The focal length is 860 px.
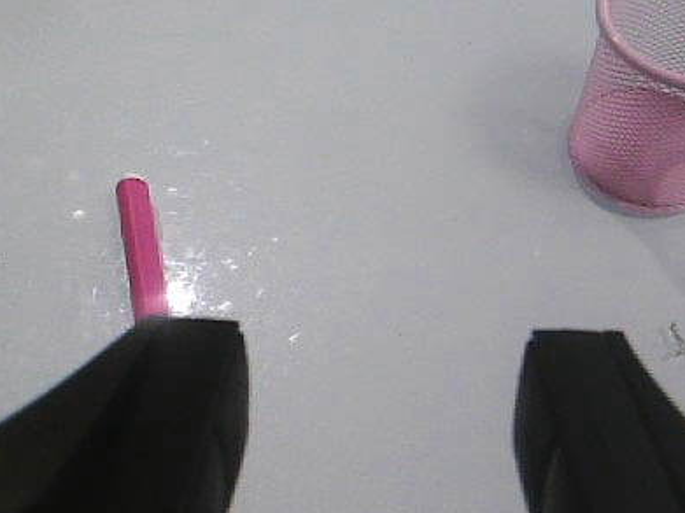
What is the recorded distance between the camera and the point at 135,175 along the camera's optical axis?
1.474 feet

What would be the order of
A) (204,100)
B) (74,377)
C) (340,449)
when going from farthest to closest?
(204,100)
(340,449)
(74,377)

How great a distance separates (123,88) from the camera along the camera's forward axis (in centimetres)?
48.1

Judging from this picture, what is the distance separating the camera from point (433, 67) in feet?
1.576

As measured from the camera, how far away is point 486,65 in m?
0.479

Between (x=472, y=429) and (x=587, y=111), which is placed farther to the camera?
(x=587, y=111)

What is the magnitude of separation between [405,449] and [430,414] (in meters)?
0.019

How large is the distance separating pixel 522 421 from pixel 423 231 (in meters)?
0.315

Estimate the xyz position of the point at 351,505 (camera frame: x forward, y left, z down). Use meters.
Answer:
(0.360, -0.004, 0.100)

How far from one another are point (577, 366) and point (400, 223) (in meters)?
0.325

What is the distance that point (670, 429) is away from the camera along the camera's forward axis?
0.302 feet

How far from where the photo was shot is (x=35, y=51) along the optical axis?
0.497 meters

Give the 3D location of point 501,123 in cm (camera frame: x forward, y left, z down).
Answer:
(45.7, -8.6, -7.2)

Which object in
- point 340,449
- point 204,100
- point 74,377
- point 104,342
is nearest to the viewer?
point 74,377

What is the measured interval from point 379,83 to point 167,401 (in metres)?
0.394

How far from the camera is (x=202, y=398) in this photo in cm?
10.1

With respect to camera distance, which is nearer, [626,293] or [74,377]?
[74,377]

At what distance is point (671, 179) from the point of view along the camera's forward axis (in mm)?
397

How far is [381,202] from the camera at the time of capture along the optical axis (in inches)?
17.12

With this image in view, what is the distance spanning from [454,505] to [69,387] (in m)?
0.285

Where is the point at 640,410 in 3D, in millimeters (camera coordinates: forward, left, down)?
(96, -33, 17)

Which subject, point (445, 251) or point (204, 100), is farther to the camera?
point (204, 100)
